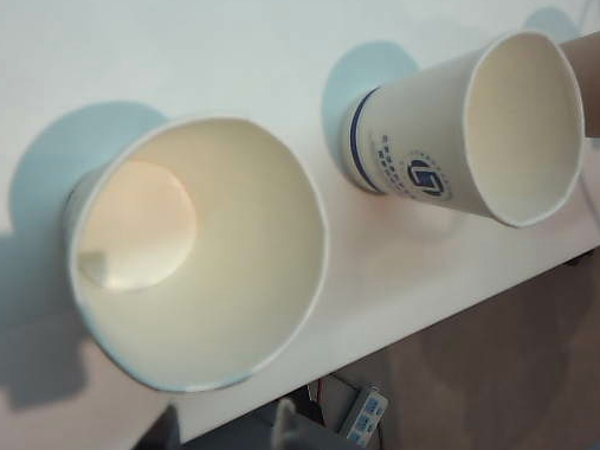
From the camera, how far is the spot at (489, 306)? 160 cm.
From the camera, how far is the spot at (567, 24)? 36 cm.
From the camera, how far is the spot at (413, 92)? 22 cm.
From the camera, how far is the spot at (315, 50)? 25 cm.
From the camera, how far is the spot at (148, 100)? 21 cm.
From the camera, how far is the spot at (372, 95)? 25 cm.
